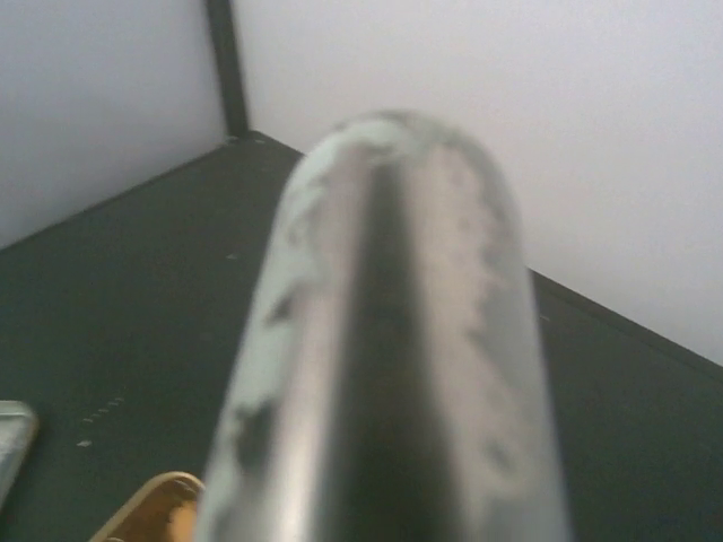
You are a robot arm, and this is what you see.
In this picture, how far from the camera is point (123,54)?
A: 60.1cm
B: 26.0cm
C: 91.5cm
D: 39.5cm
A
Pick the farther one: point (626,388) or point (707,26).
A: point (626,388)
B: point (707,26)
A
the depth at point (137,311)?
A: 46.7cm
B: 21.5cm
A
